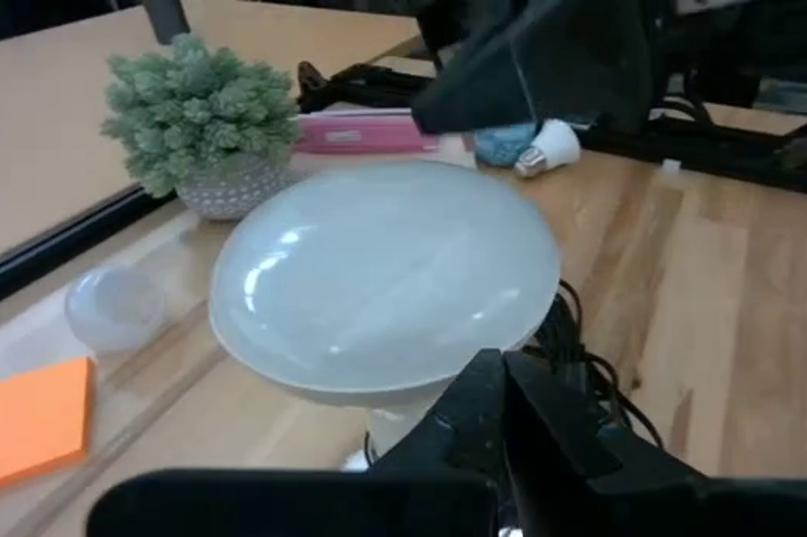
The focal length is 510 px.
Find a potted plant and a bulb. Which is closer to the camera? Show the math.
Potted plant: pixel (202, 124), depth ≈ 37.4 cm
Bulb: pixel (554, 149), depth ≈ 47.5 cm
Compare the depths: 37.4 < 47.5
Closer to the camera: potted plant
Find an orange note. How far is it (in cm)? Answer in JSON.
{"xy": [14, 428], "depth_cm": 28.4}
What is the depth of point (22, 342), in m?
0.346
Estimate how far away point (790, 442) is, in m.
0.271
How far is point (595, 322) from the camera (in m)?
0.343
